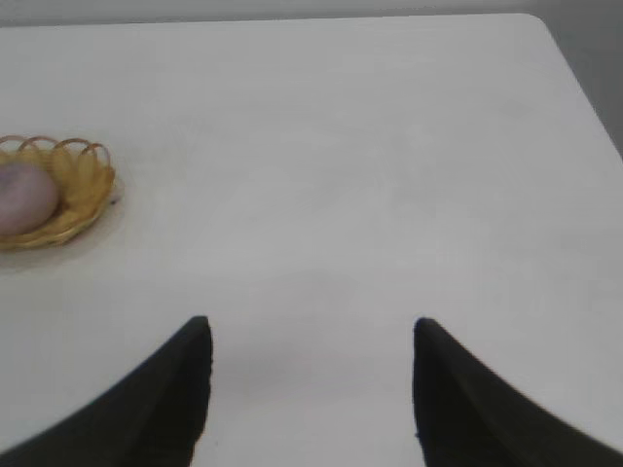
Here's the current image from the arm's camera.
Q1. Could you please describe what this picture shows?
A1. A mostly empty white tabletop with a small woven basket holding a rounded, dull purplish object at the left edge, and two dark gripper fingers at the bottom.

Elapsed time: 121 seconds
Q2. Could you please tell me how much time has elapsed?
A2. The elapsed time is 121 seconds.

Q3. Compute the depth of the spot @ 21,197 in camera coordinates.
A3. Estimated at 15.3 inches.

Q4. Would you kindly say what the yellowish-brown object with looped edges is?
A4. A small wicker basket.

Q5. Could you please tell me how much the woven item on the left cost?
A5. Sorry, I can't tell its price.

